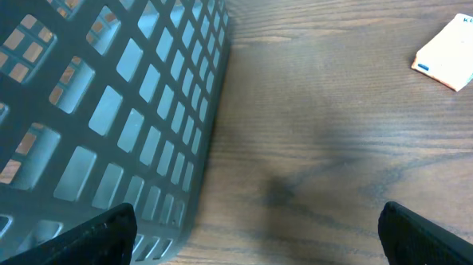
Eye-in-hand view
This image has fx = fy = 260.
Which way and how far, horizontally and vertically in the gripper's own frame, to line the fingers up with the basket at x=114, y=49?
Go 7.5 cm to the left and 4.8 cm up.
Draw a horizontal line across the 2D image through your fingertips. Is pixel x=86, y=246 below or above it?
Pixel x=86, y=246 appears below the fingertips in the 2D image.
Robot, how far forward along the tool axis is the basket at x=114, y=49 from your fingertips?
Looks like 7.0 cm.
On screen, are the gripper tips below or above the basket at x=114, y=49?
The gripper tips appear below the basket at x=114, y=49 in the image.
